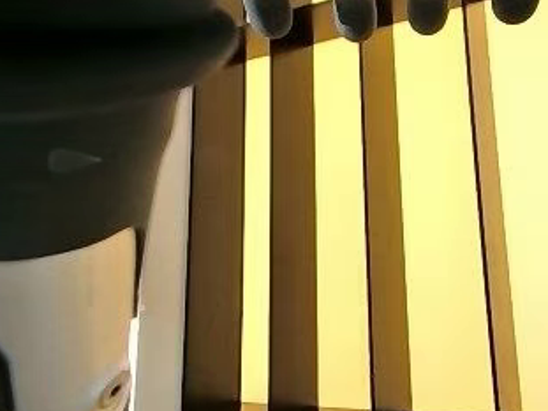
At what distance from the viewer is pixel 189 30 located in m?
0.067

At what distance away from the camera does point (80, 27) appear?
0.061 metres

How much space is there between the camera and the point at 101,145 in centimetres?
6.8

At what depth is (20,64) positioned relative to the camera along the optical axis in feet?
0.196

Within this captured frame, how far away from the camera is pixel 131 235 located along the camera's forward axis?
0.260 ft

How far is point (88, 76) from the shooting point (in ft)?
0.206

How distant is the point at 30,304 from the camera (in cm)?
7.6

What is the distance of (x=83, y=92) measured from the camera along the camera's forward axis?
0.063 metres
